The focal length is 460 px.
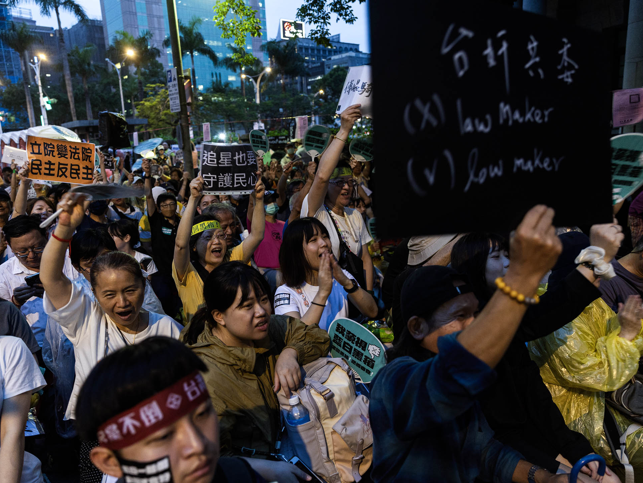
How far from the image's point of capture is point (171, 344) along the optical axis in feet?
4.64

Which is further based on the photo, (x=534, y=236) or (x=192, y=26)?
(x=192, y=26)

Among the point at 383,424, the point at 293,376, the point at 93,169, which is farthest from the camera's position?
the point at 93,169

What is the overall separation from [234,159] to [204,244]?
1.64m

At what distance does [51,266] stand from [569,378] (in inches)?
106

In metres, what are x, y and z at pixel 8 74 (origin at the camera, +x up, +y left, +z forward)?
(28.48, 53.34, 77.14)

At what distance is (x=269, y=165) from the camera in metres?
10.5

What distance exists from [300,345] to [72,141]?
4150mm

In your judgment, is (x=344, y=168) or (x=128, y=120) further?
(x=128, y=120)

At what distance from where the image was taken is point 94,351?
8.40ft

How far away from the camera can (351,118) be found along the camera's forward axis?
3474 millimetres

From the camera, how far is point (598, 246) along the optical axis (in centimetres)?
206

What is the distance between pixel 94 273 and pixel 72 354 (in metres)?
0.87

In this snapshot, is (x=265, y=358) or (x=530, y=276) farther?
(x=265, y=358)

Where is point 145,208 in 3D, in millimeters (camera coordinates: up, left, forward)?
(571, 3017, 7807)

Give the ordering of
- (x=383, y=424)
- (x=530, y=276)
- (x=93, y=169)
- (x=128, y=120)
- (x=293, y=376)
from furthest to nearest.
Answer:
(x=128, y=120), (x=93, y=169), (x=293, y=376), (x=383, y=424), (x=530, y=276)

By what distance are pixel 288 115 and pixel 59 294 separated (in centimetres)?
5603

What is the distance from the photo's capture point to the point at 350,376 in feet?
8.17

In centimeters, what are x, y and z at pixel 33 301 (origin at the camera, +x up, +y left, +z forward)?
(-47, 226, 354)

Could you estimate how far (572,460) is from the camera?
2.19 metres

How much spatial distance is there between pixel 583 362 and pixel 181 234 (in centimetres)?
294

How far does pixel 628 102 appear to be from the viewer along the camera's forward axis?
697 cm

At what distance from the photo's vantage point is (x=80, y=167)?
525 centimetres
